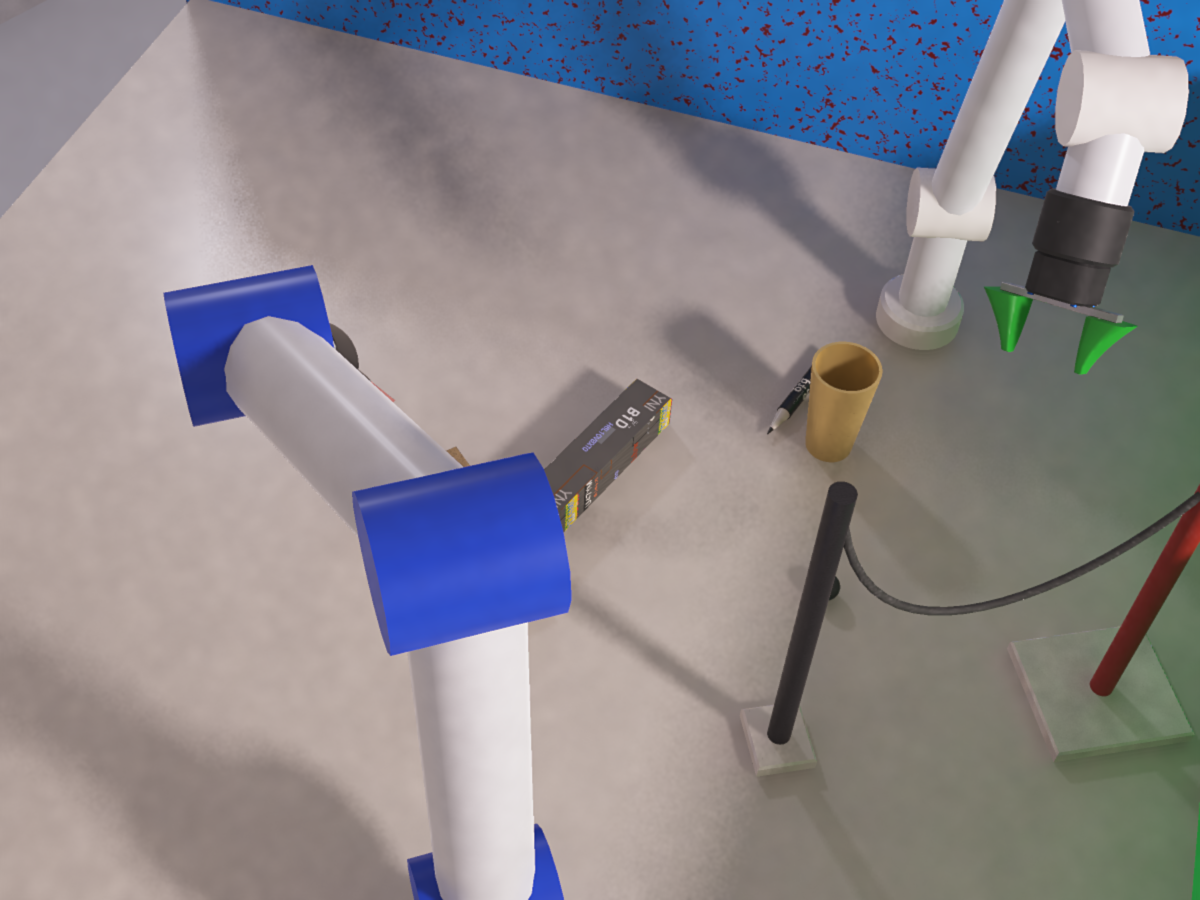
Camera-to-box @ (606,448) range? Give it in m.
About 1.47 m.

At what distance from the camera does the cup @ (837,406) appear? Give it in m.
1.44 m.

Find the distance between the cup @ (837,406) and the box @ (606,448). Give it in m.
Close to 0.22 m.

